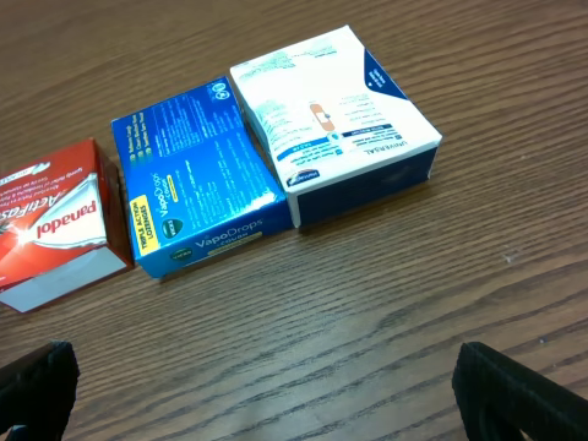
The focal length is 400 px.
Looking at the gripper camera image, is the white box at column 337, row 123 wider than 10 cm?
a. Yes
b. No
b
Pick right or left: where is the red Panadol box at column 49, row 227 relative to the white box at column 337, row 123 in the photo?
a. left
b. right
a
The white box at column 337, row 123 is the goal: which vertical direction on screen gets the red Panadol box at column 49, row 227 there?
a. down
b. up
b
